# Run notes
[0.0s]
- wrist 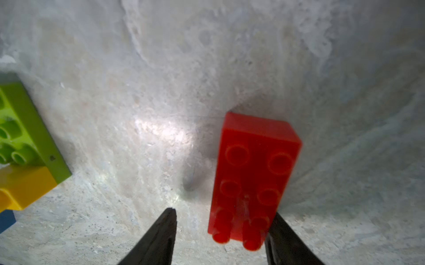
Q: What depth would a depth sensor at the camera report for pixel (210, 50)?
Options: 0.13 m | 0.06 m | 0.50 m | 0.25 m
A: 0.06 m
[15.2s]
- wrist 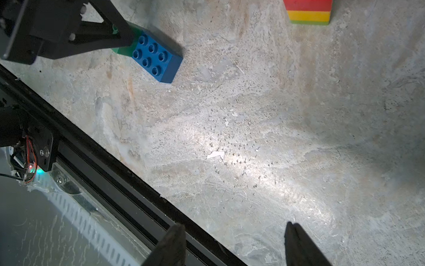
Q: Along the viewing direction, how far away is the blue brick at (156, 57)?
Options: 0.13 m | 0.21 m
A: 0.21 m
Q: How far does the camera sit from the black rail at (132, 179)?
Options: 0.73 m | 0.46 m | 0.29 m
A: 0.29 m
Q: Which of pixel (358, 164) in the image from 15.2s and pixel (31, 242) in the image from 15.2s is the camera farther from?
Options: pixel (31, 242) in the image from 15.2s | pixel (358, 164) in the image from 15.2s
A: pixel (31, 242) in the image from 15.2s
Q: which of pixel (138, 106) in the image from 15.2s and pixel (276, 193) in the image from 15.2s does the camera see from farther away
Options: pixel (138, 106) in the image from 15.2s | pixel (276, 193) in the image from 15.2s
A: pixel (138, 106) in the image from 15.2s
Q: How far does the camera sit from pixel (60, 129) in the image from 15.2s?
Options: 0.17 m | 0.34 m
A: 0.34 m
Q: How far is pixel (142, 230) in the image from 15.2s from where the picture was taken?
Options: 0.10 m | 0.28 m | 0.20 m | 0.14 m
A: 0.28 m
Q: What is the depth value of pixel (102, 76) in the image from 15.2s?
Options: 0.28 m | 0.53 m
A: 0.28 m
